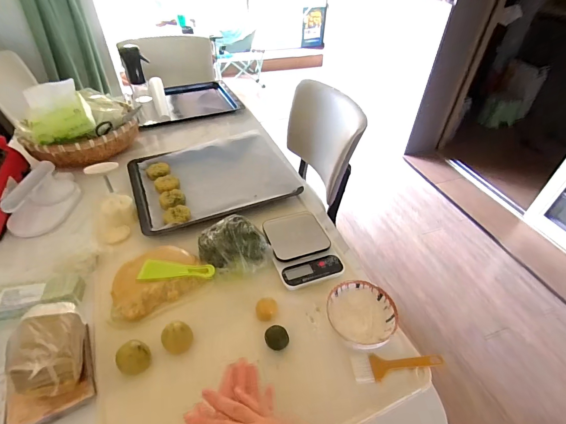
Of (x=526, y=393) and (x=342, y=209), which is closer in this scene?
(x=526, y=393)

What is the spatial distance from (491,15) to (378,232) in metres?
1.386

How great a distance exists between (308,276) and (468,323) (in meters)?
1.141

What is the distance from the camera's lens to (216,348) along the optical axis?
53.3 centimetres

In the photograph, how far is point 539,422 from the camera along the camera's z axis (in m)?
1.129

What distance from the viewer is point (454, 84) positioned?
6.737ft

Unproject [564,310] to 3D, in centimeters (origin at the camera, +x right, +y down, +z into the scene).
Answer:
(124.6, 43.5, 141.3)

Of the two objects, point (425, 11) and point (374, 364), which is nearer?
point (374, 364)

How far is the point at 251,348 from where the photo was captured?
1.749 ft

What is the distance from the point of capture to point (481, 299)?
148.1 cm

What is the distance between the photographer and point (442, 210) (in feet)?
6.363

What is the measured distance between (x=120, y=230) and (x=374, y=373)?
59.6cm

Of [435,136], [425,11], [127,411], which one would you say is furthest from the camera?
[435,136]

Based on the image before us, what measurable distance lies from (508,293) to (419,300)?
18.34 inches

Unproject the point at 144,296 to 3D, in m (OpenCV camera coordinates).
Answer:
(-0.247, 0.151, 0.569)

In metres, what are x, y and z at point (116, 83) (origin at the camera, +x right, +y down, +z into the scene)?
(-0.959, -0.742, 1.833)

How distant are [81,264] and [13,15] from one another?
1648 millimetres

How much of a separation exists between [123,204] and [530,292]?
175.9 cm

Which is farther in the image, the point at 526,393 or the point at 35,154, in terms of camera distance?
the point at 526,393

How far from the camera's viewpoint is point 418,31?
6.652 feet

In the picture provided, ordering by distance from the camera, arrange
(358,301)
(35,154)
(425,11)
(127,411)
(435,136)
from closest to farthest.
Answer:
(127,411) < (358,301) < (35,154) < (425,11) < (435,136)

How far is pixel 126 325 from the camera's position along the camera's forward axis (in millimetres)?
554

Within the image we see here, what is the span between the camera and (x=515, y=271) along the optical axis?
5.284 ft
